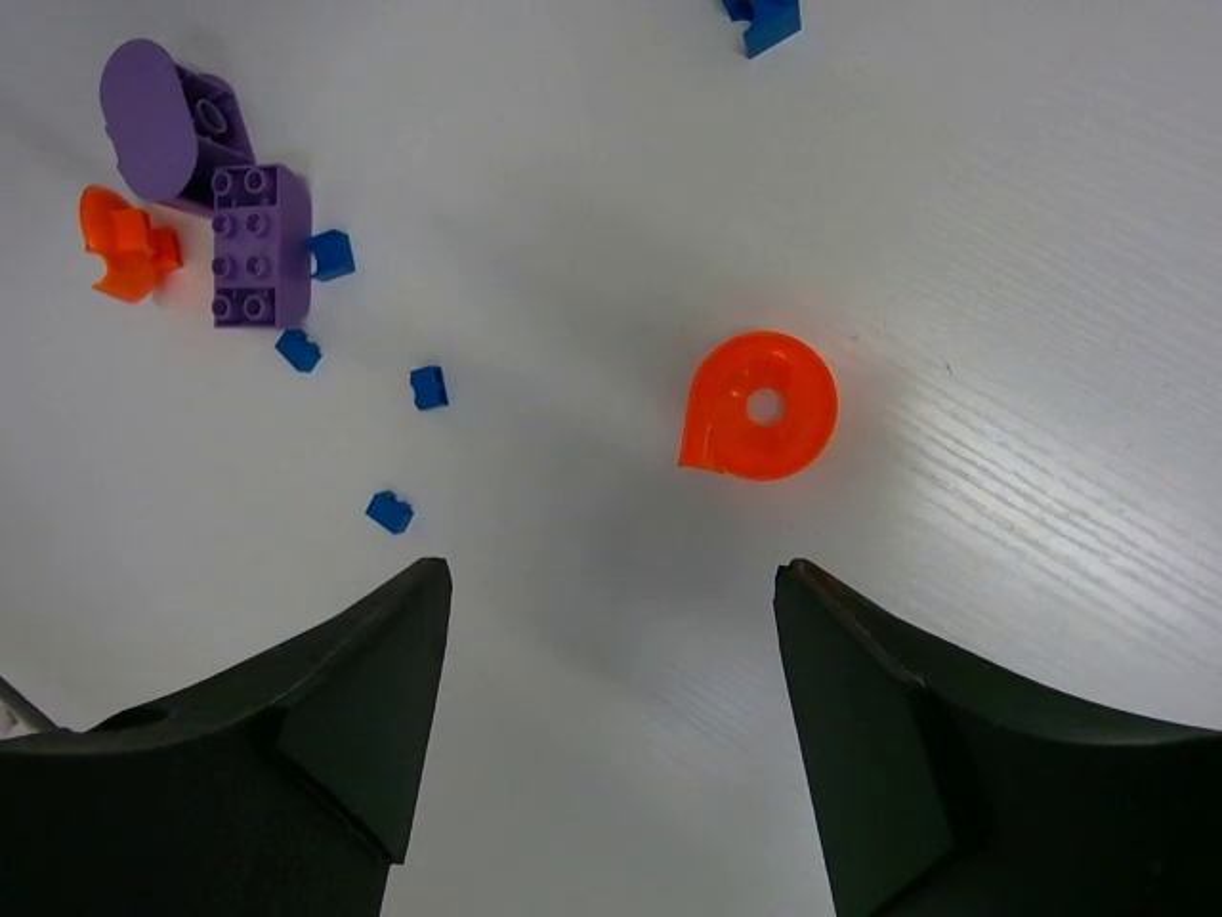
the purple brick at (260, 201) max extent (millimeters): 60
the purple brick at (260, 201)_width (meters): 0.036
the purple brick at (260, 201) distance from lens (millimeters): 290
